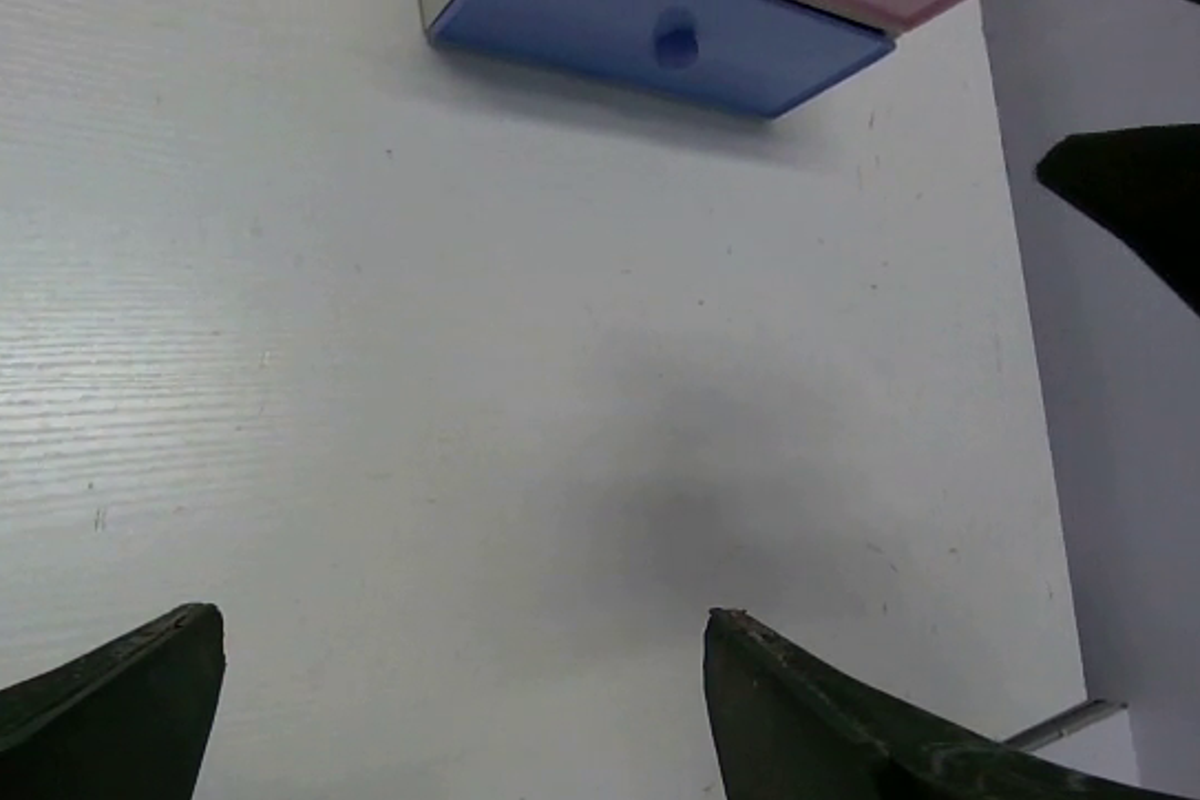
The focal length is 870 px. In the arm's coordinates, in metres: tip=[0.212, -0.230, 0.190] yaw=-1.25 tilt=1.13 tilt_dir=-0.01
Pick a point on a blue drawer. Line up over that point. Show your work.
Blue drawer: at (743, 51)
Spot straight below the gripper: (178, 640)
Gap right in the picture ~ 0.226 m
Gap up in the picture ~ 0.278 m
Picture right, in the arm's axes = (cos(yaw), sin(yaw)) = (cos(-1.25), sin(-1.25)) = (0.315, -0.949)
Picture up, in the arm's axes = (-sin(yaw), cos(yaw)) = (0.949, 0.315)
Move = gap right * picture right + gap up * picture up = 0.226 * (0.315, -0.949) + 0.278 * (0.949, 0.315) = (0.335, -0.127) m
Goal = tip + move = (0.212, -0.230) + (0.335, -0.127) = (0.547, -0.357) m
Length of the move = sqrt(0.335**2 + (-0.127)**2) = 0.358 m
Lined up already (within 0.02 m)? 0.358 >= 0.02, so no
